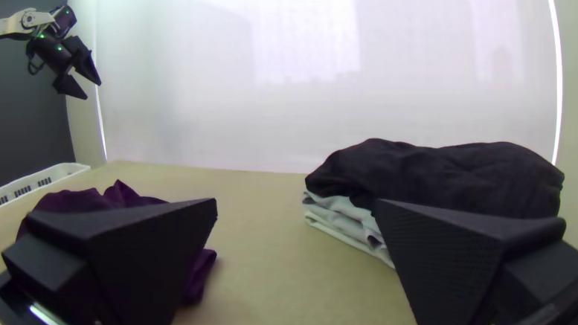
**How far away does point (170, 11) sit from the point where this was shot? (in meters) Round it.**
About 0.73 meters.

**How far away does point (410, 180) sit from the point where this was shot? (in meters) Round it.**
About 0.23 meters.

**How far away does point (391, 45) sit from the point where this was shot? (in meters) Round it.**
About 0.56 meters.

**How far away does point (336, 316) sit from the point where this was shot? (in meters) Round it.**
About 0.21 meters.

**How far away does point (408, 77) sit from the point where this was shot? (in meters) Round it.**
About 0.57 meters.

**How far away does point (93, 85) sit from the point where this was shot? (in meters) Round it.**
About 1.01 meters.

